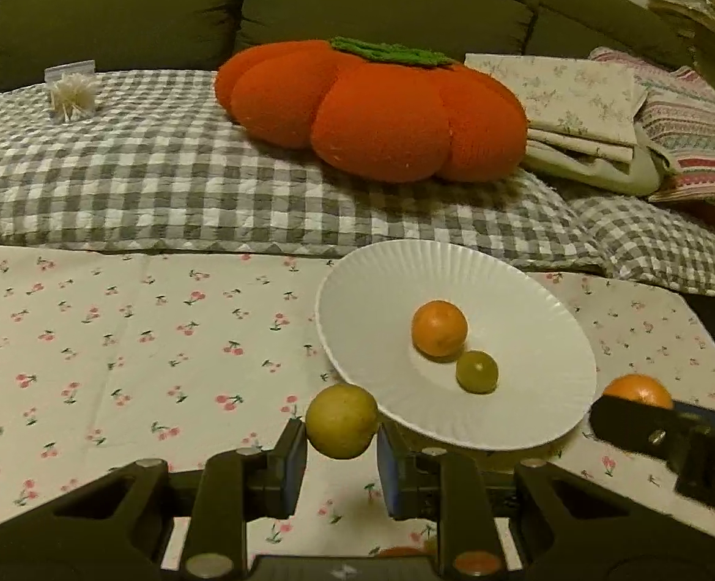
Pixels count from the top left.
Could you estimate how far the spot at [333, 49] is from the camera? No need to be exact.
46 cm
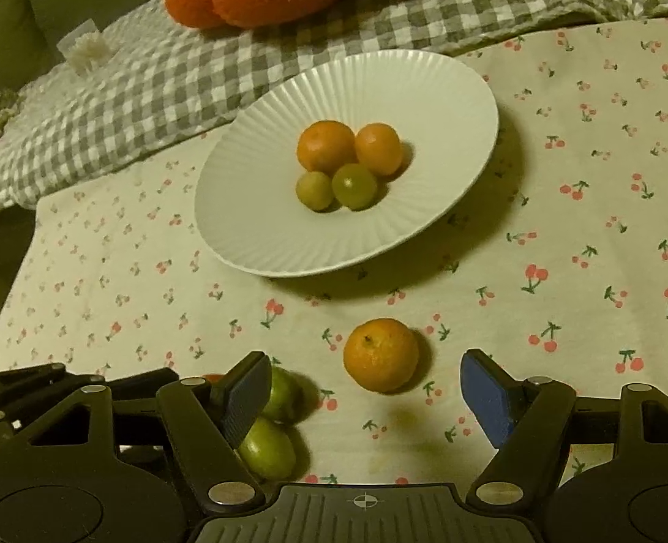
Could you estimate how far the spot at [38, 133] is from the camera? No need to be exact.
53 cm
